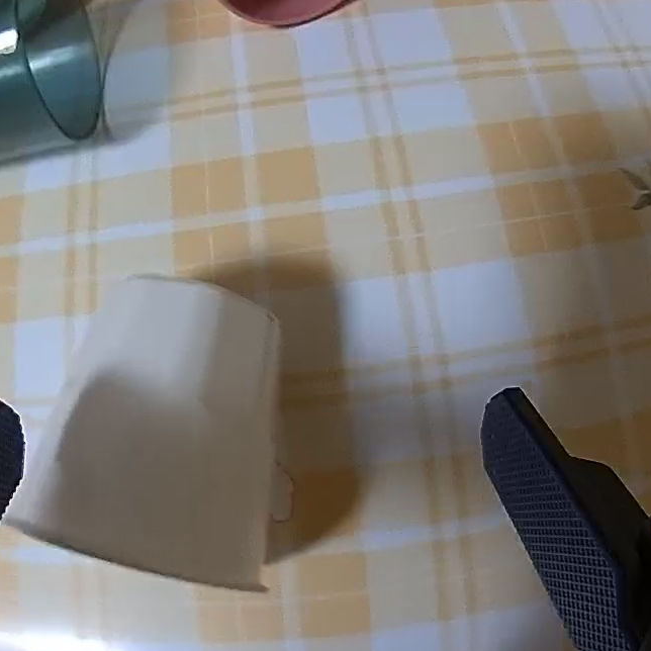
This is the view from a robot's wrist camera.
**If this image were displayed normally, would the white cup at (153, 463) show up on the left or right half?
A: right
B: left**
B

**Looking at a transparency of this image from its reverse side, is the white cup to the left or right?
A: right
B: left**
A

